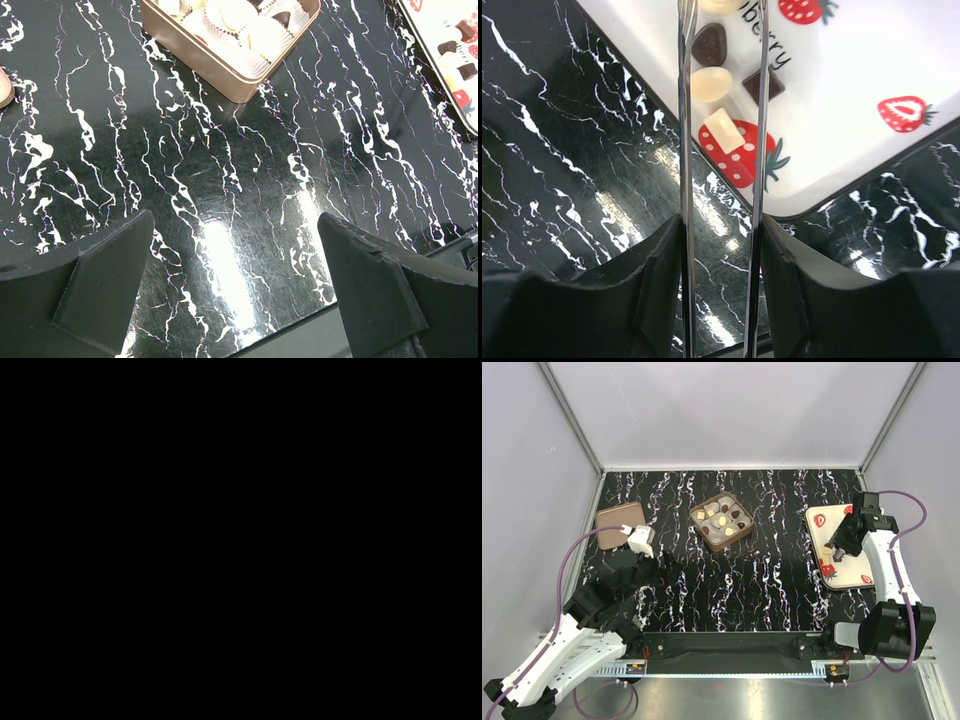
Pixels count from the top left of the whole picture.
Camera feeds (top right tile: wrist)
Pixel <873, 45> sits 9.0 inches from the camera.
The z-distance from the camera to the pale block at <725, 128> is 9.9 inches.
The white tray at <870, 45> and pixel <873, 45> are 0.1 inches apart.
